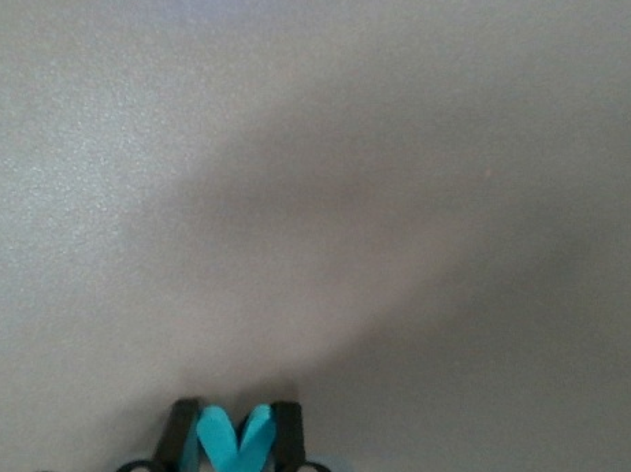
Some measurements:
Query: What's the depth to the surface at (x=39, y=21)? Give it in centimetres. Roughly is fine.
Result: Around 14 cm.
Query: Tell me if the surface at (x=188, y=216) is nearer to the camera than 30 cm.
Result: Yes.
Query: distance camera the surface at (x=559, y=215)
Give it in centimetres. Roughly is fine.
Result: About 16 cm from the camera.
